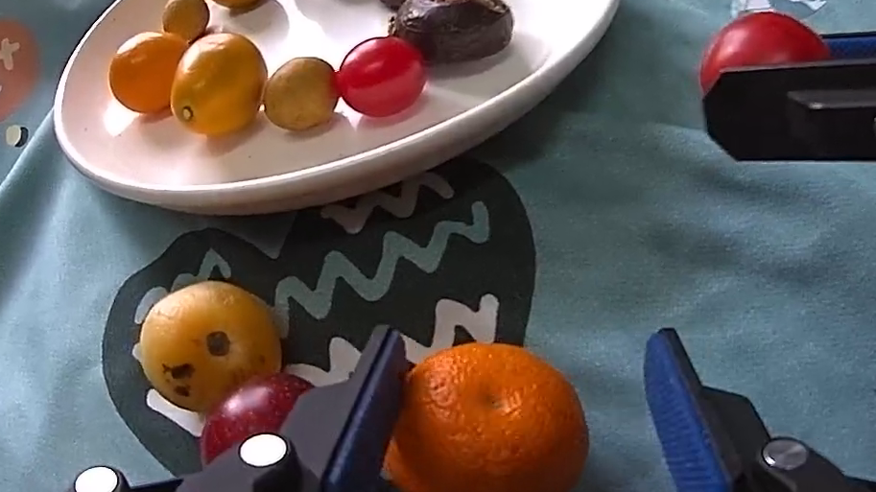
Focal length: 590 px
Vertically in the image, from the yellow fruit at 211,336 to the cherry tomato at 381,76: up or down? up
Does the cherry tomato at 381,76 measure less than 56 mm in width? Yes.
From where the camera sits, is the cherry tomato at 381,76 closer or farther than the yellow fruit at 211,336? farther
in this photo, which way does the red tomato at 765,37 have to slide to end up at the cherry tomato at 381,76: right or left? left
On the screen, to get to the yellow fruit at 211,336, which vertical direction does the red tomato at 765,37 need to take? down
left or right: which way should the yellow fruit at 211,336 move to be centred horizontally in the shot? right
